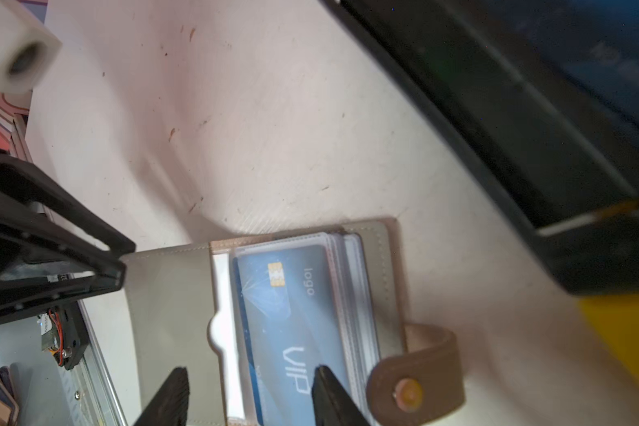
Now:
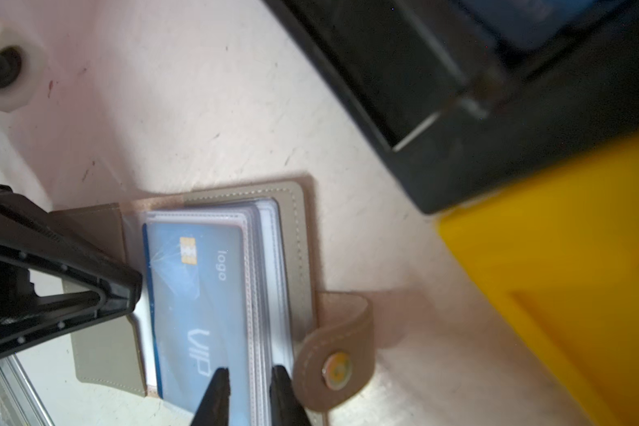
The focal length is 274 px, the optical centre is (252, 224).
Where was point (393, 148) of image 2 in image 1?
[538, 231]
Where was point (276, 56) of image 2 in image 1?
[394, 126]
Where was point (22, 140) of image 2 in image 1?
[138, 172]
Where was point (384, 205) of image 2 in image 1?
[502, 271]
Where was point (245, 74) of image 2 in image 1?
[360, 138]
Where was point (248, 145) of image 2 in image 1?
[357, 199]
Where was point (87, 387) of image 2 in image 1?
hidden
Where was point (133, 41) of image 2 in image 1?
[254, 102]
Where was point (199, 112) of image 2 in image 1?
[310, 166]
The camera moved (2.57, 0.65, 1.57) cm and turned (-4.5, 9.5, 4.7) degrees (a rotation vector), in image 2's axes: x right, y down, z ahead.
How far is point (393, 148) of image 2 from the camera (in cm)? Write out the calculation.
Match in image 1: (538, 231)
Lens distortion: small
Without the rotation = (538, 231) rotated by (4.5, -9.5, -4.7) degrees = (456, 191)
Disparity in x = 456 - 393 = 63 px
Pixels from centre = 456 - 252 = 204 px
Depth = (focal length * move right - pixels from centre * move ahead) / disparity = (274 * 2.57 - 204 * 1.57) / 63 = (704.18 - 320.28) / 63 = 383.9 / 63 = 6.1 cm
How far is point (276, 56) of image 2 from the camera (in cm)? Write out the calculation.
Match in image 1: (394, 126)
Lens distortion: small, but non-square pixels can throw off triangulation
Estimated depth ≈ 9.6 cm
